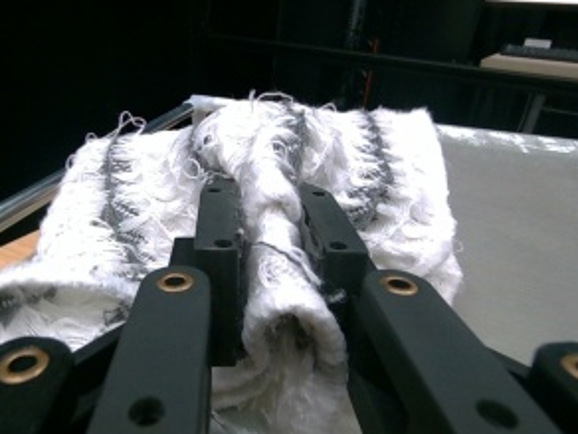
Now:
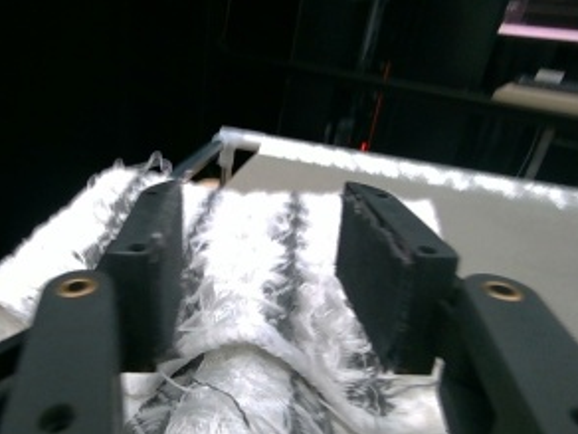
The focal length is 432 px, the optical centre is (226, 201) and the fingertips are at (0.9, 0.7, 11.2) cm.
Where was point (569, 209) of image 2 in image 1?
[532, 151]
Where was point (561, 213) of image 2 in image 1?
[524, 155]
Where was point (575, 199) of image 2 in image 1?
[540, 142]
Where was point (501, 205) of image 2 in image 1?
[465, 150]
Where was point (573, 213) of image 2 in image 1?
[536, 155]
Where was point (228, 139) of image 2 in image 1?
[198, 103]
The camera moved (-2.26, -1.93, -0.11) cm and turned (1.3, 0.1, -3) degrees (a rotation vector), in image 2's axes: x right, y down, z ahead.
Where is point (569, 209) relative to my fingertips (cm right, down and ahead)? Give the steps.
Same point in image 1: (532, 151)
Lens distortion: small
With the camera's turn undone = (532, 151) rotated by (-1.3, -0.1, 3) degrees = (532, 177)
Disparity in x = 532 - 569 = -37 px
Pixels from centre = 532 - 226 = 306 px
Depth = (focal length * move right - pixels from centre * move ahead) / disparity = (432 * (-2.26) - 306 * (-0.11)) / (-37) = (-976.32 - (-33.66)) / (-37) = -942.66 / (-37) = 25.5 cm
Right of the camera: about 20.5 cm
Down from the camera: about 0.4 cm
From the fingertips = (right, down, depth) - fingertips = (20.5, 0.4, 25.5) - (0.9, 0.7, 11.2) = (19.6, -0.3, 14.3) cm
Would the fingertips close on that exact spot? no
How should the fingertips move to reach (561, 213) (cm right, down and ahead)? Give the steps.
Same point in image 1: (524, 155)
Lens distortion: small
With the camera's turn undone = (524, 155) rotated by (-1.3, -0.1, 3) degrees = (524, 181)
Disparity in x = 524 - 561 = -37 px
Pixels from centre = 524 - 226 = 298 px
Depth = (focal length * move right - pixels from centre * move ahead) / disparity = (432 * (-2.26) - 298 * (-0.11)) / (-37) = (-976.32 - (-32.78)) / (-37) = -943.54 / (-37) = 25.5 cm
Right of the camera: about 20.0 cm
Down from the camera: about 0.7 cm
From the fingertips = (right, down, depth) - fingertips = (20.0, 0.7, 25.5) - (0.9, 0.7, 11.2) = (19.1, 0.0, 14.3) cm
Would the fingertips close on that exact spot? no
